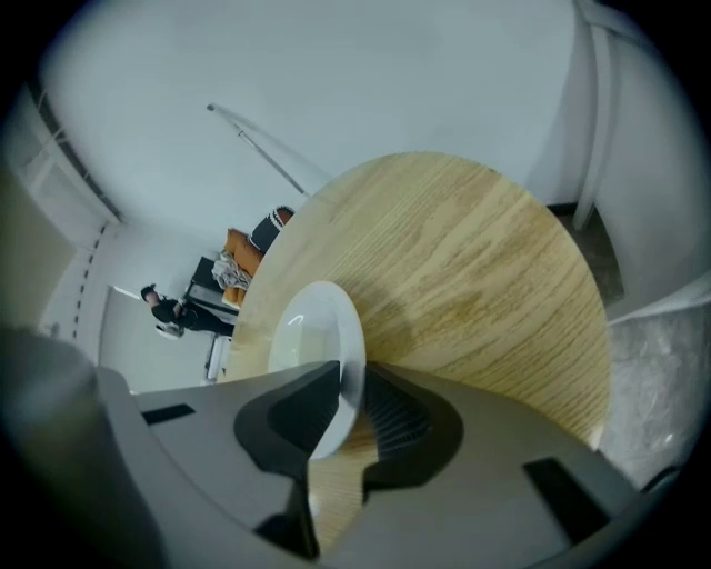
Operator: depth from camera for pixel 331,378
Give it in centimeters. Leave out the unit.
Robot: 9.3
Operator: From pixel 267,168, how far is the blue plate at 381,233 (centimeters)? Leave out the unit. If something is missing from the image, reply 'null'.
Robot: null
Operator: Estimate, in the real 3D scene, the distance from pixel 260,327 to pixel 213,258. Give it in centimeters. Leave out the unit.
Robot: 251.9
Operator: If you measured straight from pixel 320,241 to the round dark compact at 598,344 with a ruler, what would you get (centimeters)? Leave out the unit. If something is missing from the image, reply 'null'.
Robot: null
